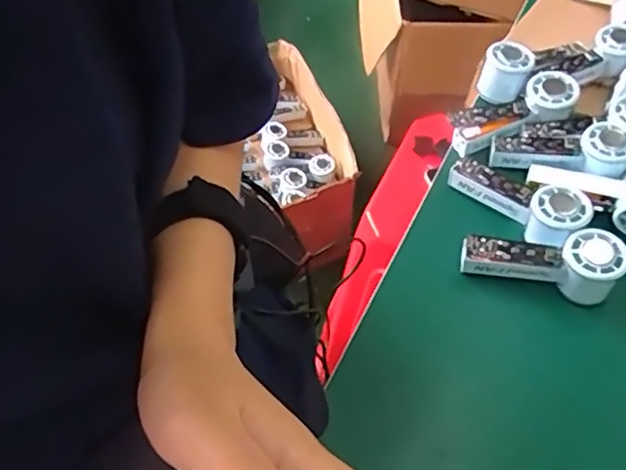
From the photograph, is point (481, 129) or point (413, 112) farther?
point (413, 112)

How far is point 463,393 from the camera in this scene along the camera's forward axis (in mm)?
686

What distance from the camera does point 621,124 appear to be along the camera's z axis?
27.07 inches

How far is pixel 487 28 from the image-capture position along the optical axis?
1327mm

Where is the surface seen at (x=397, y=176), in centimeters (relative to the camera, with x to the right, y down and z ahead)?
(13.5, -9.4, 96.8)

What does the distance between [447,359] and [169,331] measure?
0.507 m

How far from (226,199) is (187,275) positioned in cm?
6.2

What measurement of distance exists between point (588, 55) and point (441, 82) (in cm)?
71.3

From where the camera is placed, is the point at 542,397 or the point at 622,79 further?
the point at 622,79

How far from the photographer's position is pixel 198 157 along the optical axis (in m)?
0.332

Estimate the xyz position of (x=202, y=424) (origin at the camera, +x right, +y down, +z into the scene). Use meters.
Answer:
(-0.037, 0.062, 0.199)

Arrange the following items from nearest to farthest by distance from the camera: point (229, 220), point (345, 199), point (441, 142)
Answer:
1. point (229, 220)
2. point (441, 142)
3. point (345, 199)

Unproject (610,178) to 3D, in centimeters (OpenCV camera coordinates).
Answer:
(32.5, -6.1, 66.8)

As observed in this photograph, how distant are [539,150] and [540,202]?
9.1cm

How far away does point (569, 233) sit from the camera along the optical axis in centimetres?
60.6

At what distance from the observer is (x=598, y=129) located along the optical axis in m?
0.684

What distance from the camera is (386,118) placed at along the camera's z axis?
1629 millimetres

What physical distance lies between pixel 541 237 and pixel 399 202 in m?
0.344

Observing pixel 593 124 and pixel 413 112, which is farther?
pixel 413 112

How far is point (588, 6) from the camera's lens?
87.6 centimetres

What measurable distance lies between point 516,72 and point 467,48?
69.4 cm

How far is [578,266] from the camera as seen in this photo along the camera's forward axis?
1.917 feet

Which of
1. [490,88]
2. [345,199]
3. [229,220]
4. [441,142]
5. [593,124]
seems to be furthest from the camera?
[345,199]
